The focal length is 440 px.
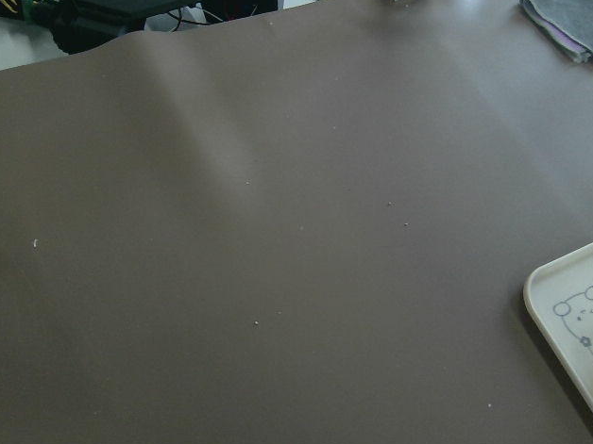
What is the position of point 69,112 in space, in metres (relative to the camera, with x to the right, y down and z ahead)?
(-0.223, -0.108, 0.433)

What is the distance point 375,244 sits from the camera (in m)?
0.412

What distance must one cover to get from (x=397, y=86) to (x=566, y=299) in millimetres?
282

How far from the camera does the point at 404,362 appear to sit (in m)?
0.367

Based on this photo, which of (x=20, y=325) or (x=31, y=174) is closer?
(x=20, y=325)

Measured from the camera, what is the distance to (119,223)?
389 millimetres

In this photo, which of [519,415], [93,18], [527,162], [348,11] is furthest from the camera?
[348,11]

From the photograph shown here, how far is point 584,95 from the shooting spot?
536 mm

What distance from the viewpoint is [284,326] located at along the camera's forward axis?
0.368m

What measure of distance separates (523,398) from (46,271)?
41.2 centimetres

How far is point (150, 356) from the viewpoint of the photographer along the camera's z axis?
1.132 feet

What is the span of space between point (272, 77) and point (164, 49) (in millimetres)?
122

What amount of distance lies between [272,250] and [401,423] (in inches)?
7.01

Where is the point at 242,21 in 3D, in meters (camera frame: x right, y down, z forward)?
(-0.064, -0.236, 0.517)

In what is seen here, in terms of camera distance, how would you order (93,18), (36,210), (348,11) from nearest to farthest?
(36,210) → (93,18) → (348,11)

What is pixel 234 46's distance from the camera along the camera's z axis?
0.497 meters

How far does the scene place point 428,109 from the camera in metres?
0.493

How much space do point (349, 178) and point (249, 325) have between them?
176 millimetres

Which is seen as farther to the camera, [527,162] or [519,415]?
[527,162]

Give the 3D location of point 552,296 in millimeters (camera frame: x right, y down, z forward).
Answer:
(240, 70, 409)

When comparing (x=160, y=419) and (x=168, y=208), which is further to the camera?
(x=168, y=208)

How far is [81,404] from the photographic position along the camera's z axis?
1.065 ft

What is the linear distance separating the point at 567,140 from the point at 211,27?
0.428 meters
